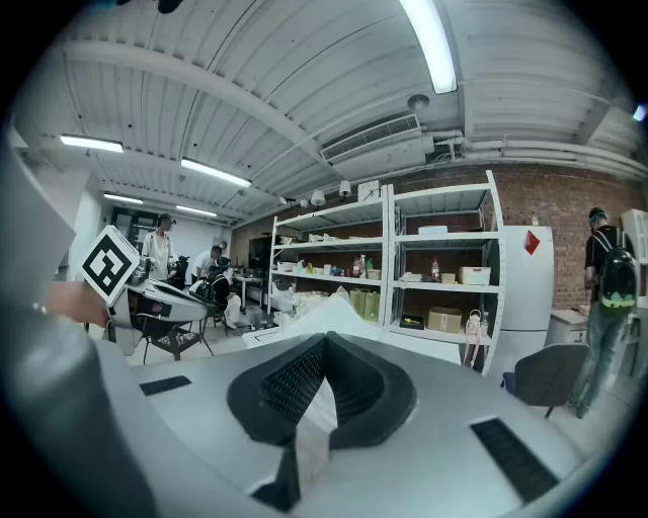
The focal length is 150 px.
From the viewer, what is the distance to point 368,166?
1.914m

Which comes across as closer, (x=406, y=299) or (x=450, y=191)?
(x=450, y=191)

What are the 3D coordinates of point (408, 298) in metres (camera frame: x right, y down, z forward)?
(1.051, 0.497, 1.764)

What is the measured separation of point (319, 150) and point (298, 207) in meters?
1.514

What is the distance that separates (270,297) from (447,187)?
2.864 metres

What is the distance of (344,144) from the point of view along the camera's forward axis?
5.413 feet

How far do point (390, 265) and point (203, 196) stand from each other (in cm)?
510.2

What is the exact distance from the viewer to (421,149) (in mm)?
1405

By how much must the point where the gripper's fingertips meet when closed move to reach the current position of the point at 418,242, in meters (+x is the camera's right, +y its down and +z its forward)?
(0.906, -0.219, 1.231)

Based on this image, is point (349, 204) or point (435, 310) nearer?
point (435, 310)

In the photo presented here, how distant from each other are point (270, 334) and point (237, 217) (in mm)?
5300

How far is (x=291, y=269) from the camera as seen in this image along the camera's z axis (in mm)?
2361

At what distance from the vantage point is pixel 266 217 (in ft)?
13.675

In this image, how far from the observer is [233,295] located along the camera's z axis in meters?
2.266

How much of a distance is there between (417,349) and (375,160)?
2.109 metres

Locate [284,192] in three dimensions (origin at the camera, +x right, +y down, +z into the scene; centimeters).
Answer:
(-101.4, -165.5, 354.9)

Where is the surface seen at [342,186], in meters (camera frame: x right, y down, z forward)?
(0.226, -0.934, 1.847)

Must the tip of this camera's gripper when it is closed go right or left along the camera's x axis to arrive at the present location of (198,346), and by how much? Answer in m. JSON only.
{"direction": "left", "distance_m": 1.627}

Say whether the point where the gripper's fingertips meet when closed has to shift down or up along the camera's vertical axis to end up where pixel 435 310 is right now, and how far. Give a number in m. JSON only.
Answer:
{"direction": "down", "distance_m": 0.465}

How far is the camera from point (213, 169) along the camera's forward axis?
6.135 feet

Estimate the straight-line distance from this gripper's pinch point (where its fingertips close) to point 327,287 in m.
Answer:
2.483

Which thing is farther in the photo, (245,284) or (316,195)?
(245,284)

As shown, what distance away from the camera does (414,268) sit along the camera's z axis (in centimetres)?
177.8

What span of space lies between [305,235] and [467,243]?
2.544 m

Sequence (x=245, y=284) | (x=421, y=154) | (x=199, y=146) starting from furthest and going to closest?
(x=245, y=284)
(x=199, y=146)
(x=421, y=154)

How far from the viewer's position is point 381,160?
1753 mm

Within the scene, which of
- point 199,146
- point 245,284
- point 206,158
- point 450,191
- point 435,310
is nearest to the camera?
point 450,191
